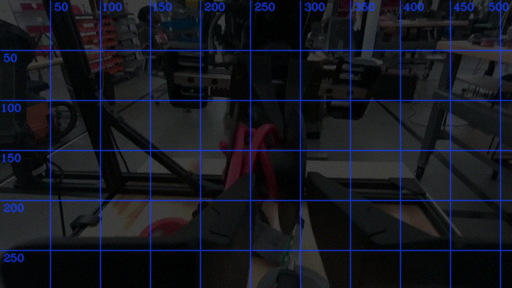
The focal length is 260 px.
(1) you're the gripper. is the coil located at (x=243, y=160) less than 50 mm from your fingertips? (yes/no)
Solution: Yes
